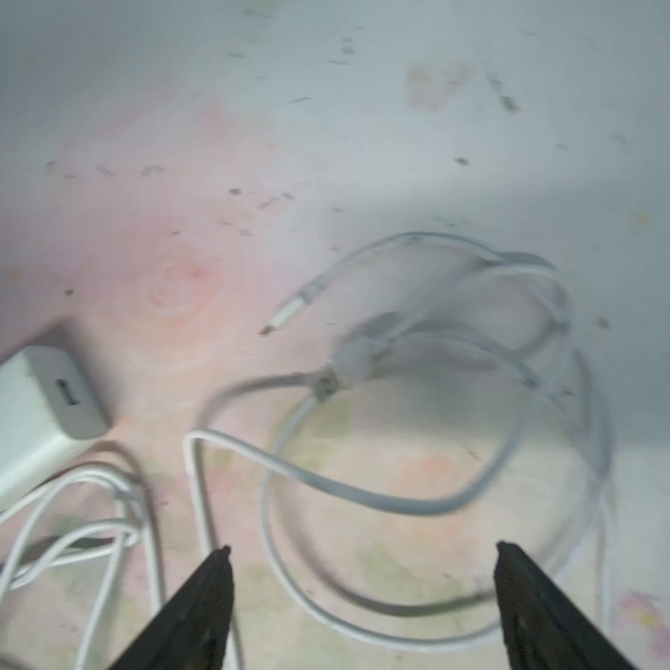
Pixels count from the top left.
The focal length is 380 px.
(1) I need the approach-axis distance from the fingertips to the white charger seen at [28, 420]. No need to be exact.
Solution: Around 7 centimeters to go.
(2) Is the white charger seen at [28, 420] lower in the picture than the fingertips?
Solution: No.
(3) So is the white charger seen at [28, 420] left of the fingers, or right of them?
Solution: I'm going with left.
